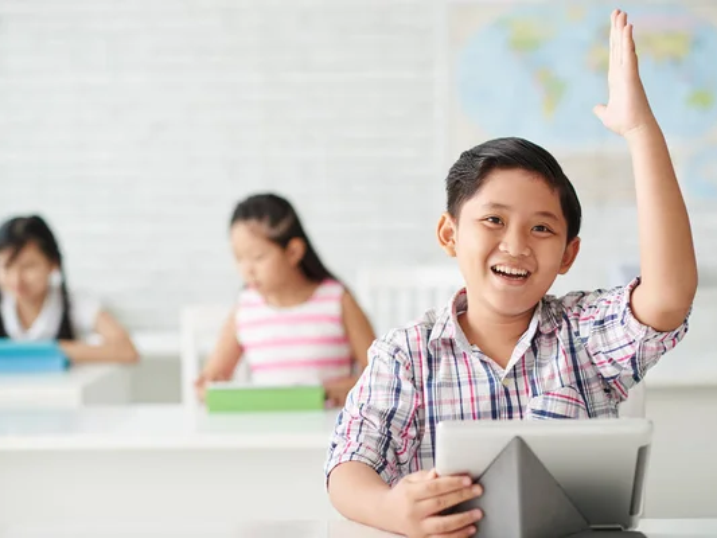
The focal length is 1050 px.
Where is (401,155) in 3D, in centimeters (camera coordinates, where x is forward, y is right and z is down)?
(408, 17, -44)

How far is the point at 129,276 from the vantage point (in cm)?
416

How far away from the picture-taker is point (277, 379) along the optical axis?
256 cm

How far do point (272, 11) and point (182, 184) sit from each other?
0.76 meters

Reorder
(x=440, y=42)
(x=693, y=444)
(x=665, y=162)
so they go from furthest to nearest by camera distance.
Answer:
1. (x=440, y=42)
2. (x=693, y=444)
3. (x=665, y=162)

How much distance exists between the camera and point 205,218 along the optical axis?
13.5 ft

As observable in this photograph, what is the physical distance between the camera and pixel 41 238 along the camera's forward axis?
316cm

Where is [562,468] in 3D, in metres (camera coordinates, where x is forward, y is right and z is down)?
(1.01, 0.20, 0.19)

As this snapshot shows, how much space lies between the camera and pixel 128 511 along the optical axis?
204 centimetres

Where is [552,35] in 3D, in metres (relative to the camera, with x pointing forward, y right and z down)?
(4.02, 0.74, -0.90)

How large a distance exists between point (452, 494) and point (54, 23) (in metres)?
3.52

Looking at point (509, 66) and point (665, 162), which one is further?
point (509, 66)

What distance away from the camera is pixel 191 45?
407 cm

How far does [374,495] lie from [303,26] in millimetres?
3124

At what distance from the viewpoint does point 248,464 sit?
2.00m

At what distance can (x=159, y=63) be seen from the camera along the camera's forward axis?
410 centimetres

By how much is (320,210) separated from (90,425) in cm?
222

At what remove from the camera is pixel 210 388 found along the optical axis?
208 centimetres

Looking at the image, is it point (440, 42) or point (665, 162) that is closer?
point (665, 162)

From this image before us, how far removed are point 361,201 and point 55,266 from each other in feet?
4.33

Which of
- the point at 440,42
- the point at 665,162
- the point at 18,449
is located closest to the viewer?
the point at 665,162

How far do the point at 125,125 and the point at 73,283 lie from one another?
655 millimetres

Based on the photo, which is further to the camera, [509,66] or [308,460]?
[509,66]
